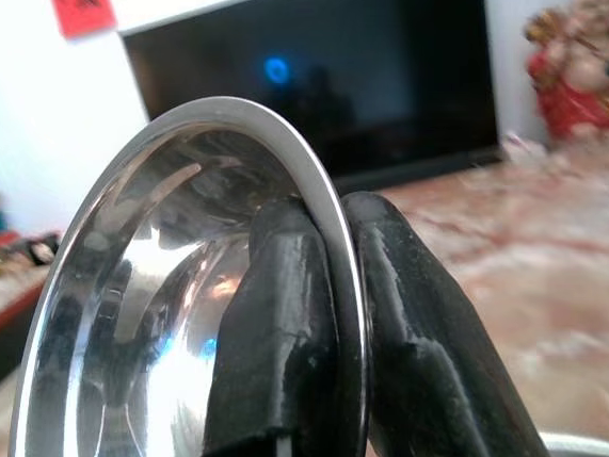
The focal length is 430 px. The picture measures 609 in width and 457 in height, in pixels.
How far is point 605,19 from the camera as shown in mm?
1217

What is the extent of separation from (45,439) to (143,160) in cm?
10.1

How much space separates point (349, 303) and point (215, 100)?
76mm

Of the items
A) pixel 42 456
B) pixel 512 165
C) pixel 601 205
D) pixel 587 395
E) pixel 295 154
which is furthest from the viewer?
pixel 512 165

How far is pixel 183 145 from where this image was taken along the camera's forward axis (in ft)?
0.450

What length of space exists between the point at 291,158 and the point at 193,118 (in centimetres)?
4.8

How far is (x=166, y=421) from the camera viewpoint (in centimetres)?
15.2

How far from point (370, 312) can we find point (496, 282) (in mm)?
375

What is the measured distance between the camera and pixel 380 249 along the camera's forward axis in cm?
6.7

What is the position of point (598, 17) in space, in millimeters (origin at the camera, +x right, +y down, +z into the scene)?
(823, -591, 1214)

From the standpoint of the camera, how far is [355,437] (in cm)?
6.2

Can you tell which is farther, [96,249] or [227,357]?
[96,249]

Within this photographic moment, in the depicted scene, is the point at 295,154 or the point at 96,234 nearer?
the point at 295,154

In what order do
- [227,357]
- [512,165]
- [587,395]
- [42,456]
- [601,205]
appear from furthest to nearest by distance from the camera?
1. [512,165]
2. [601,205]
3. [587,395]
4. [42,456]
5. [227,357]

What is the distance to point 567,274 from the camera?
14.88 inches

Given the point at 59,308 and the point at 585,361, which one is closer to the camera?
the point at 59,308

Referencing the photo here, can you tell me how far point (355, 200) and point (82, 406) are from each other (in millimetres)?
135

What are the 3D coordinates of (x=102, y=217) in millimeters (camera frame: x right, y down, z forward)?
(-75, -4, 158)

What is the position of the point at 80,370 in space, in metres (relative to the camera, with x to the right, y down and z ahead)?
(-0.084, 0.053, 0.158)

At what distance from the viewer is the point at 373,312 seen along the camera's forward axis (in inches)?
2.46

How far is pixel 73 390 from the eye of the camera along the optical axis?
0.505 ft

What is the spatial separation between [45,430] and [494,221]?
516 mm

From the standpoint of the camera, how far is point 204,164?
143 millimetres
